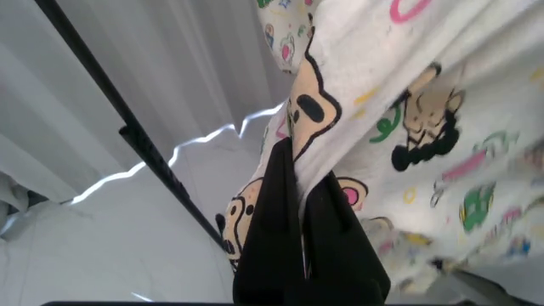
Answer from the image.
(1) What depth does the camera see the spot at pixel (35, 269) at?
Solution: 118.1 cm.
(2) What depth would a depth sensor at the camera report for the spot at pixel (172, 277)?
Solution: 108.1 cm.
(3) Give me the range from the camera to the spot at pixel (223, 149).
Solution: 145.1 cm.
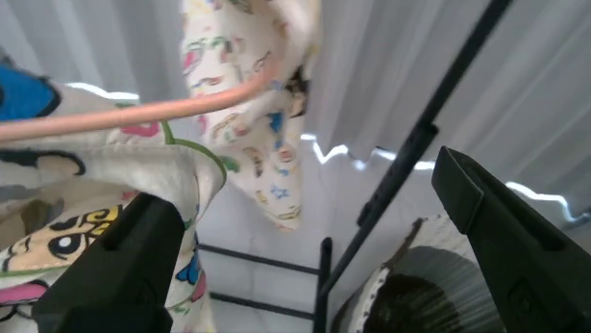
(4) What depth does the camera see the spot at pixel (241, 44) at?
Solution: 35.5 cm.
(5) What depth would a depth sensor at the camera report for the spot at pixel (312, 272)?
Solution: 104.8 cm.
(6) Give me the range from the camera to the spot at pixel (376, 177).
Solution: 133.9 cm.
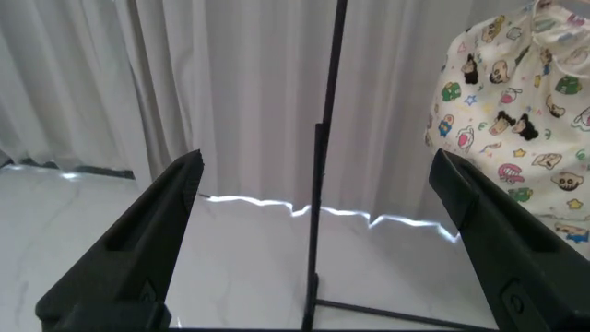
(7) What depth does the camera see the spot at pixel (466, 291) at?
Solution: 122.9 cm.
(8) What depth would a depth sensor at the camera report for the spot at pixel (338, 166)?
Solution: 154.5 cm.
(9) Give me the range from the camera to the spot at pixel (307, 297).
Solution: 101.7 cm.
